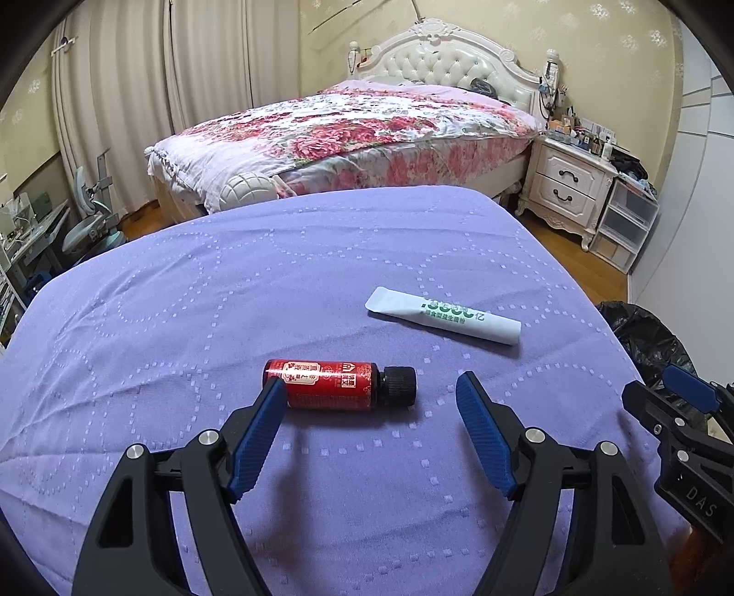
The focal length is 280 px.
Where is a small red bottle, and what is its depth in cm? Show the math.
Pixel: (317, 385)
Edges: (338, 410), (340, 362)
Apparent size = √((340 - 338)² + (410 - 362)²) = 48 px
Real size ≈ 2.2 cm
Distance from the camera = focal length × real size / apparent size = 280 × 2.2 / 48 = 12.8 cm
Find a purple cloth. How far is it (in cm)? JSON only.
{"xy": [156, 338], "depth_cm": 16.1}
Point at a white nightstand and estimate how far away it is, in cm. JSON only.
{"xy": [567, 187], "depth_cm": 121.5}
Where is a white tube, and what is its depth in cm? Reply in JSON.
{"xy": [431, 313], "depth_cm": 16.1}
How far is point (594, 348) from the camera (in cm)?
14.7
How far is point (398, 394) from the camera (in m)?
0.123
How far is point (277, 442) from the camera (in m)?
0.120
